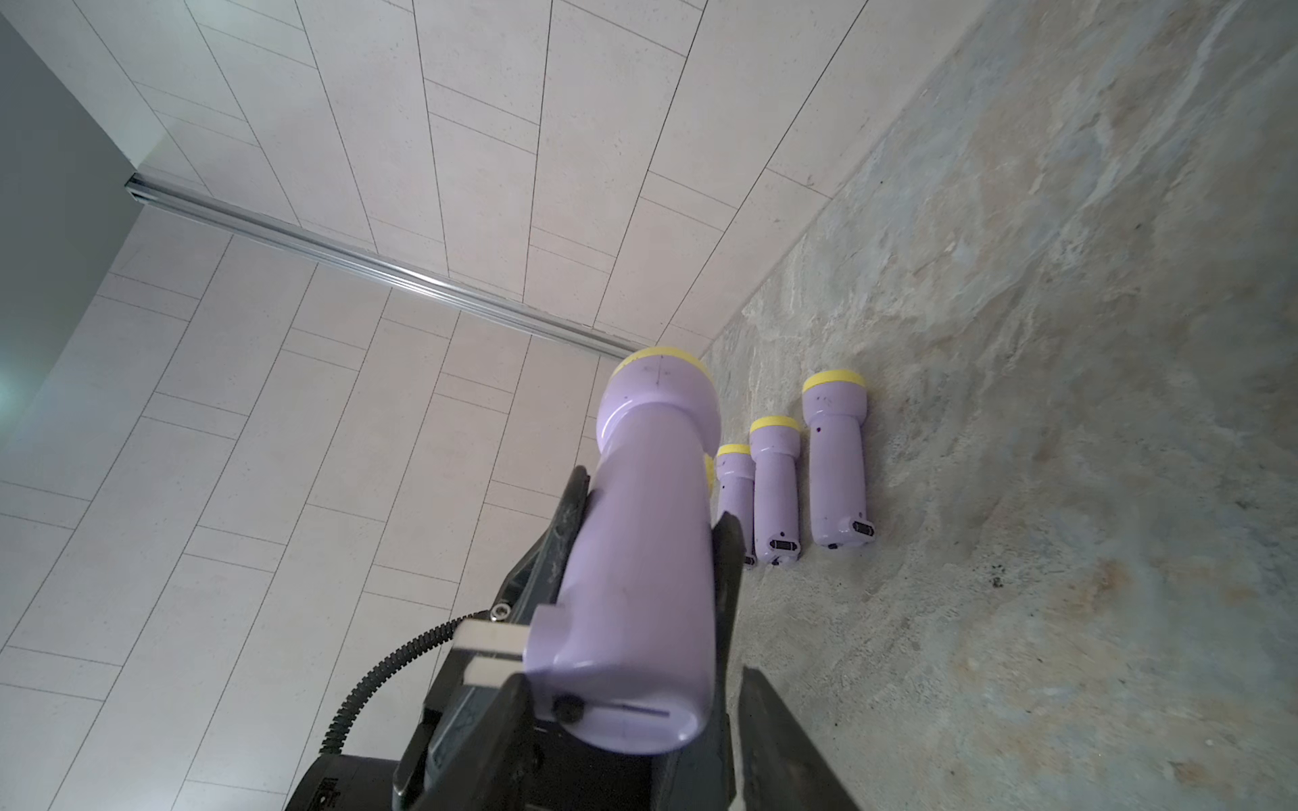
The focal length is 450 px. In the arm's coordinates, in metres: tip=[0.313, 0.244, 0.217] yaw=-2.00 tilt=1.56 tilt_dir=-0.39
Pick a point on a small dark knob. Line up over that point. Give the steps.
Small dark knob: pixel (568, 708)
Going straight down, the gripper lands at: (631, 690)
Gap right in the picture ≈ -0.005 m
Gap up in the picture ≈ -0.003 m
Picture right, in the arm's axes = (cos(yaw), sin(yaw)) = (cos(-2.00), sin(-2.00)) = (-0.416, -0.909)
Picture up, in the arm's axes = (-sin(yaw), cos(yaw)) = (0.909, -0.416)
Move = gap right × picture right + gap up × picture up = -0.005 × (-0.416, -0.909) + (-0.003) × (0.909, -0.416) = (-0.001, 0.006) m
Target = tip + move = (0.313, 0.244) + (-0.001, 0.006) = (0.312, 0.250) m
Length of the move = √((-0.001)² + 0.006²) = 0.006 m
Lined up before the move (within 0.02 m)? 0.006 < 0.02, so yes
